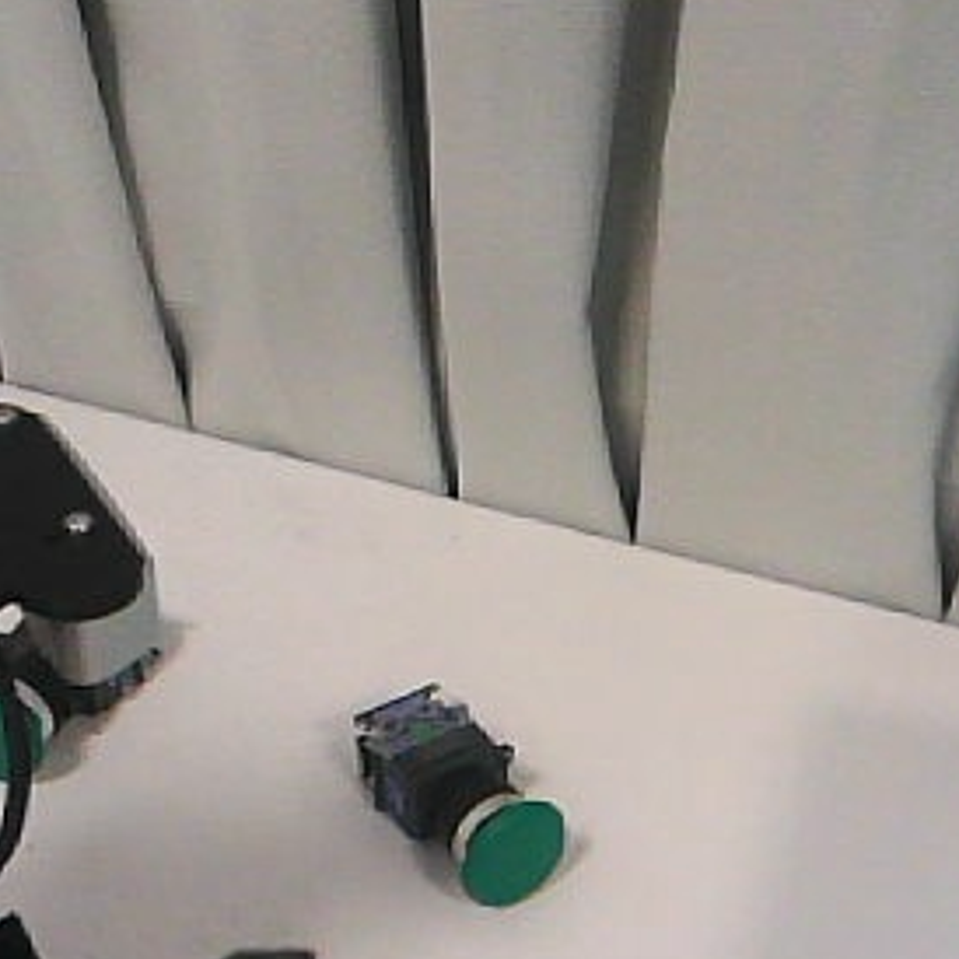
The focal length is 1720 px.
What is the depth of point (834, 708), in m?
0.625
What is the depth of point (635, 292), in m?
0.605
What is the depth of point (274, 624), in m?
0.640
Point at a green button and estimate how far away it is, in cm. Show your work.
Pixel: (516, 845)
Opposite edges: (470, 894), (554, 810)
Apparent size = sqrt((554 - 470)^2 + (894 - 810)^2) = 119 px
Physical size ≈ 3.7 cm
Depth = focal length * physical size / apparent size = 1720 * 3.7 / 119 = 53.5 cm
